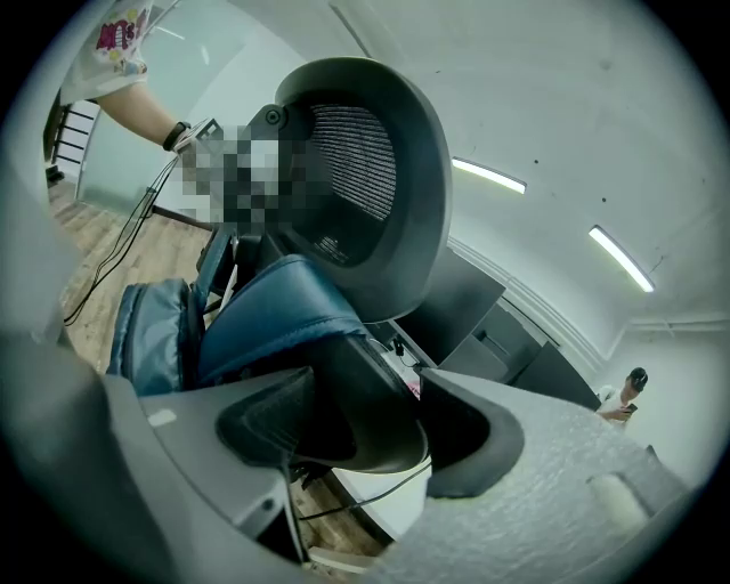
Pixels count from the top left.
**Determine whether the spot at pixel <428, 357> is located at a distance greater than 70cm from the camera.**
No

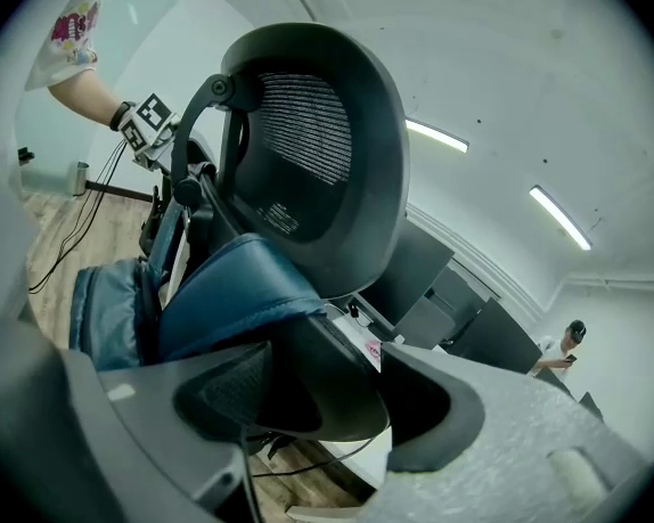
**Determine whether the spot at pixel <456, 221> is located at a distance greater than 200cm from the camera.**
Yes

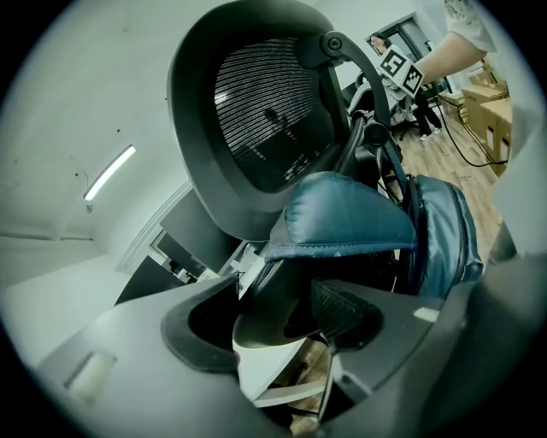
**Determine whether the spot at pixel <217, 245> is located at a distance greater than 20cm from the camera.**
Yes

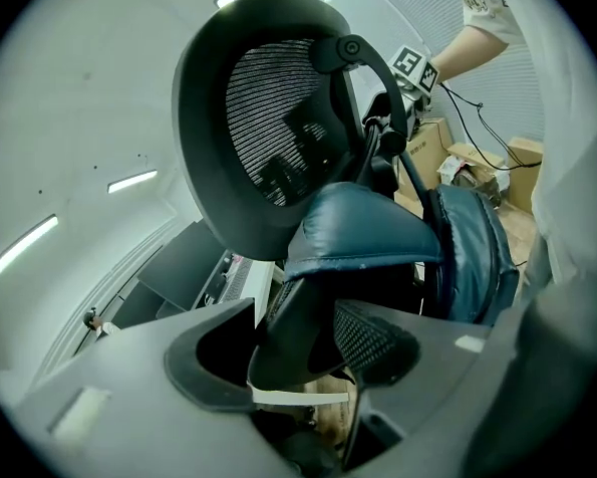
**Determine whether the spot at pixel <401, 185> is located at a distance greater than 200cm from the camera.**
No

